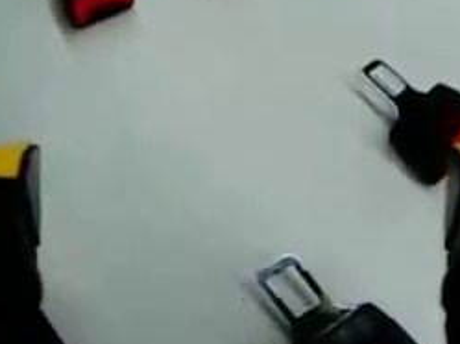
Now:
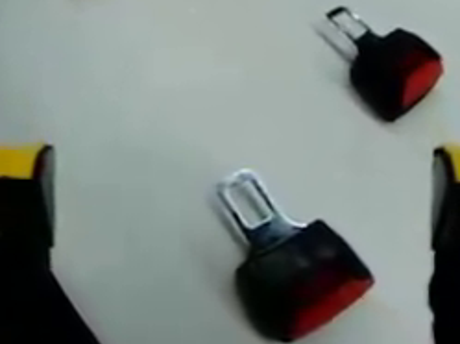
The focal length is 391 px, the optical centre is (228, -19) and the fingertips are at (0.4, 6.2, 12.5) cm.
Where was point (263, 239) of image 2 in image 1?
[311, 326]
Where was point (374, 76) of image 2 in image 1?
[417, 139]
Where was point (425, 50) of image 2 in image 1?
out of view
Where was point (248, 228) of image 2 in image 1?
[294, 315]
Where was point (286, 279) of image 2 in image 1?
out of view
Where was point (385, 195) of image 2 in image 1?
[428, 263]
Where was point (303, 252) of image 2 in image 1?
[354, 336]
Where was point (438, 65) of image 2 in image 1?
out of view
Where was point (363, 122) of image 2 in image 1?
[404, 188]
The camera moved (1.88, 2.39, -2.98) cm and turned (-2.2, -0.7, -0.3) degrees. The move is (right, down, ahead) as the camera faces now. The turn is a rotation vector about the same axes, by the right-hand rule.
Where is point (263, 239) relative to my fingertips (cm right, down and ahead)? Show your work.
Match in image 1: (311, 326)
Lens distortion: too large to triangulate
Estimated depth ≈ 14.7 cm
Right of the camera ≈ 1.6 cm
Down from the camera ≈ 11.5 cm
From the fingertips = (right, down, depth) - fingertips = (1.6, 11.5, 14.7) - (0.4, 6.2, 12.5) = (1.2, 5.3, 2.2) cm
Between the fingers? no
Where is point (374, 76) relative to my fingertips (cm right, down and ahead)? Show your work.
Match in image 1: (417, 139)
Lens distortion: too large to triangulate
Estimated depth ≈ 21.4 cm
Right of the camera ≈ 8.6 cm
Down from the camera ≈ 5.6 cm
From the fingertips = (right, down, depth) - fingertips = (8.6, 5.6, 21.4) - (0.4, 6.2, 12.5) = (8.2, -0.6, 8.9) cm
Between the fingers? no
